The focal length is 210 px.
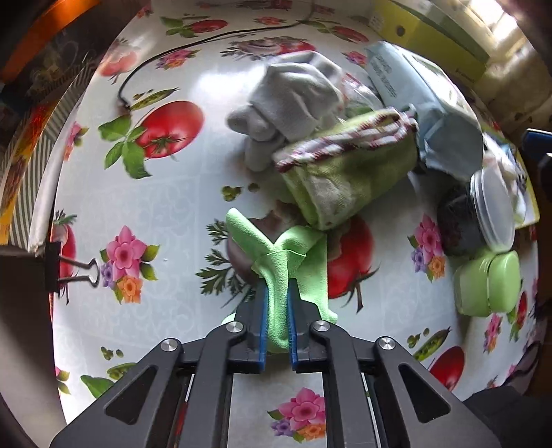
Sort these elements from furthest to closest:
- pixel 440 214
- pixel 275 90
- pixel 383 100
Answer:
pixel 383 100 > pixel 440 214 > pixel 275 90

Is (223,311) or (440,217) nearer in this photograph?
(223,311)

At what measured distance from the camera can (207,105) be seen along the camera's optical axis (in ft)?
0.53

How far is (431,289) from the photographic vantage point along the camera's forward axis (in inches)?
5.39

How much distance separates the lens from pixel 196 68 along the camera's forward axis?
0.574 feet

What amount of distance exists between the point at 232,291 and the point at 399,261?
0.12m

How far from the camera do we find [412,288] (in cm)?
13.6

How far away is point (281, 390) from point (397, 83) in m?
0.28

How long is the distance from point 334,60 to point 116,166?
27.1 cm

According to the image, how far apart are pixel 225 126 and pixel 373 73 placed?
18.0 cm

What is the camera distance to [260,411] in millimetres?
110

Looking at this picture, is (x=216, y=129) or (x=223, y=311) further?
(x=216, y=129)

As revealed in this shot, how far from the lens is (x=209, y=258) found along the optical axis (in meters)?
0.13

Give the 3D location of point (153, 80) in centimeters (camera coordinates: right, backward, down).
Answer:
(-14.1, -16.8, -17.5)

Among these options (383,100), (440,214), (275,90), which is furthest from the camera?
(383,100)

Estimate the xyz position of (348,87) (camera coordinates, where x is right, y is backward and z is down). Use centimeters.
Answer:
(6.9, -15.6, -13.5)

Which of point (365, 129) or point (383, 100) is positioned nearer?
point (365, 129)

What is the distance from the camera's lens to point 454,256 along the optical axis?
14.5 centimetres

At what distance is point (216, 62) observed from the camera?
0.586ft

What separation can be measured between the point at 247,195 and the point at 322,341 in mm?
105

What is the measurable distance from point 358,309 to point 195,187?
144mm

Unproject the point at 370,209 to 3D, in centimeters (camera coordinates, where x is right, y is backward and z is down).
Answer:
(7.2, -14.8, -1.7)

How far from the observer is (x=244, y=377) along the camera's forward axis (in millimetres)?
116
